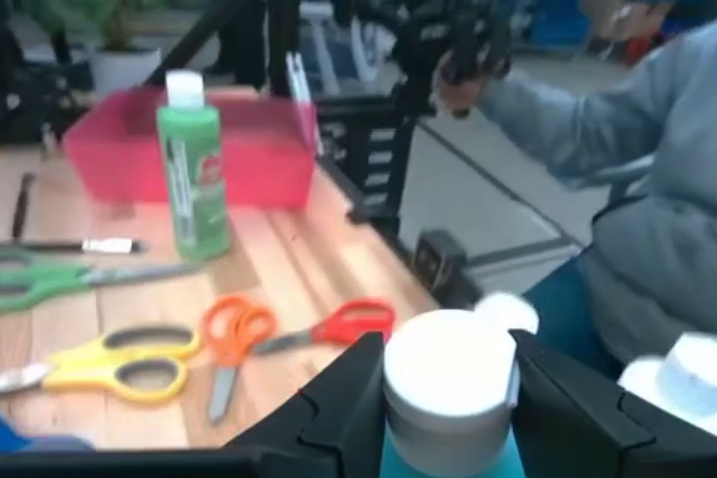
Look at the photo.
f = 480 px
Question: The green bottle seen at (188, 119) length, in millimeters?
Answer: 170 mm

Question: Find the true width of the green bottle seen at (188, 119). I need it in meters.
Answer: 0.045 m

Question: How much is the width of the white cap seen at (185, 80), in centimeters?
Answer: 2.8 cm

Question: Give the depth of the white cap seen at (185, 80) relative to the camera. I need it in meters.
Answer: 0.389 m

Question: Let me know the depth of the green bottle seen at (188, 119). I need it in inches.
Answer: 15.5 in

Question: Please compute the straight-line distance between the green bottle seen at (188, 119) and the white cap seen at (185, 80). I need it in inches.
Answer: 1.2 in

